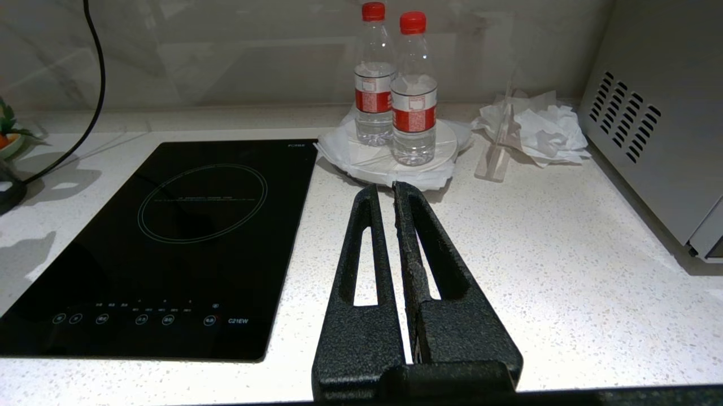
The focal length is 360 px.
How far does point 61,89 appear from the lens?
71.5 cm

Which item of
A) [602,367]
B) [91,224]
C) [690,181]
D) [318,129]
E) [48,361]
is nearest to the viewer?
[602,367]

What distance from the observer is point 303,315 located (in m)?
0.396

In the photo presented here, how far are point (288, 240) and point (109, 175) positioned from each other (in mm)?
384

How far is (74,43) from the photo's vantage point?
0.657 metres

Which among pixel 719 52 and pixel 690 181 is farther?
pixel 690 181

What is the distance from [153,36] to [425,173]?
1.772ft

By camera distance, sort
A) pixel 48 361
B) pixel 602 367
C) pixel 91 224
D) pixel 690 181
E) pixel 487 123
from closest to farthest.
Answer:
pixel 602 367 → pixel 48 361 → pixel 690 181 → pixel 91 224 → pixel 487 123

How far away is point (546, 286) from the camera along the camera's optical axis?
0.409 m

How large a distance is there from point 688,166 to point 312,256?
0.455 meters

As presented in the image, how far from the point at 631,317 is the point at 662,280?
0.246 feet

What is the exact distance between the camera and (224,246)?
0.475 meters

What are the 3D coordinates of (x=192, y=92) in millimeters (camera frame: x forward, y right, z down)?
(708, -326, -218)

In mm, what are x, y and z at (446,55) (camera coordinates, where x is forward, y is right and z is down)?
(635, 152, -262)

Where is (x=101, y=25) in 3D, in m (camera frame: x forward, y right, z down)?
(0.633, -0.451, -0.315)

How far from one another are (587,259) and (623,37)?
0.331 meters

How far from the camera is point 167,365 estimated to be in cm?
35.9

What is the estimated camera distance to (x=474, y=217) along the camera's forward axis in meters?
0.501

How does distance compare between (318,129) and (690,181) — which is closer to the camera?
(690,181)

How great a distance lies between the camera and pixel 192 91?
2.316ft

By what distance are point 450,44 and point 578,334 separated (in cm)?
48.8

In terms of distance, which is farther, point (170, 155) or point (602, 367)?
point (170, 155)

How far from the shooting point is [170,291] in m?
0.424
